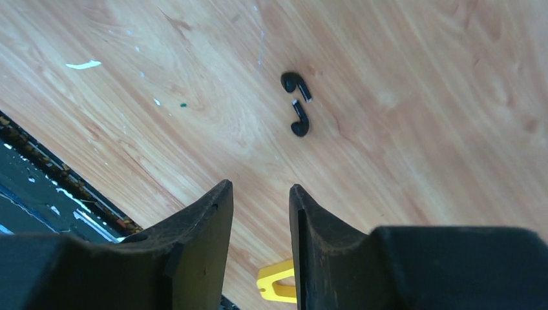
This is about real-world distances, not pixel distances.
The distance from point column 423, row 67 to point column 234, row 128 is 0.16 metres.
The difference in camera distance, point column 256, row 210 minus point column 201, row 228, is 0.21 metres.
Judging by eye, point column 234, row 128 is 0.25 metres from the camera.
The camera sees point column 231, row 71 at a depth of 0.23 metres.
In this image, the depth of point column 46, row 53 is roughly 0.25 metres.
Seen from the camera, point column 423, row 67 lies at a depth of 0.21 metres.
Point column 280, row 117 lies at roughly 0.24 metres from the camera.
